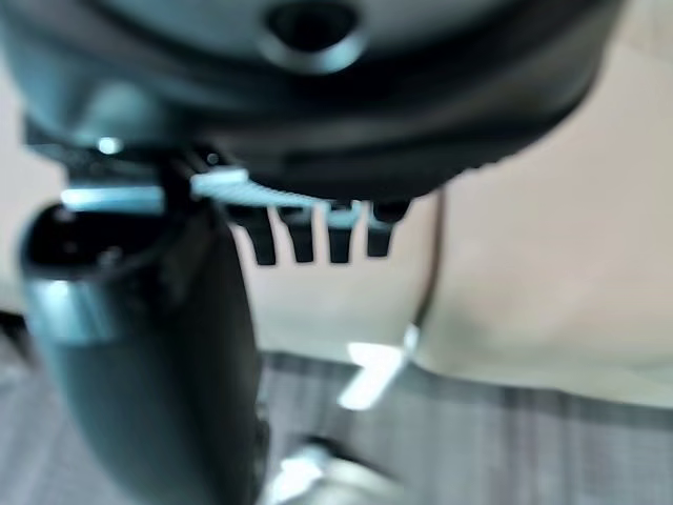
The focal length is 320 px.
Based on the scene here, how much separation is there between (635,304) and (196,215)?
0.275 meters

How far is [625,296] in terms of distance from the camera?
0.699 feet

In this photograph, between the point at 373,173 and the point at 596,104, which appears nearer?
the point at 373,173

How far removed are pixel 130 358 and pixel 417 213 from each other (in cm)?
24.2

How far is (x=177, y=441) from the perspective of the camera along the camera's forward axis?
8.0cm

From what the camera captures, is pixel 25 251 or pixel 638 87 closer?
pixel 25 251

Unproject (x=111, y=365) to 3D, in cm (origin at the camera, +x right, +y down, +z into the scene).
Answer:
(-4.8, 2.2, 6.7)

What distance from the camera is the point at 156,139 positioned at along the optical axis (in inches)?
2.10

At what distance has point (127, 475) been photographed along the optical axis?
82 millimetres

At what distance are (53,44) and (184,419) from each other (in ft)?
0.256

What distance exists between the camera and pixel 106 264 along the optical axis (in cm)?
6.4

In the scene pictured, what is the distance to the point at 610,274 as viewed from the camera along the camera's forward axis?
217 millimetres

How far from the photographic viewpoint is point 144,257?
63 millimetres

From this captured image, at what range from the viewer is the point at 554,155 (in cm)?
25.7

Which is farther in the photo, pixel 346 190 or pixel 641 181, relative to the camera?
pixel 641 181

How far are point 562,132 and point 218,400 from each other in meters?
0.321

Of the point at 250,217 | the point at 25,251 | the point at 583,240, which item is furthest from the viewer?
the point at 583,240

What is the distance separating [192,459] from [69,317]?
0.050 m

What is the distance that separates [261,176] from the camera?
66mm

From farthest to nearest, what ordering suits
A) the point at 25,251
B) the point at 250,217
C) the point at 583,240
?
the point at 583,240
the point at 250,217
the point at 25,251

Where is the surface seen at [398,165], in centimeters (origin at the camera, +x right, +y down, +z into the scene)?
(1.2, -1.9, 6.2)

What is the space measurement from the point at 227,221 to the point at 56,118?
0.045 m

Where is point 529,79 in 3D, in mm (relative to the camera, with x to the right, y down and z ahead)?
(31, -30, 51)
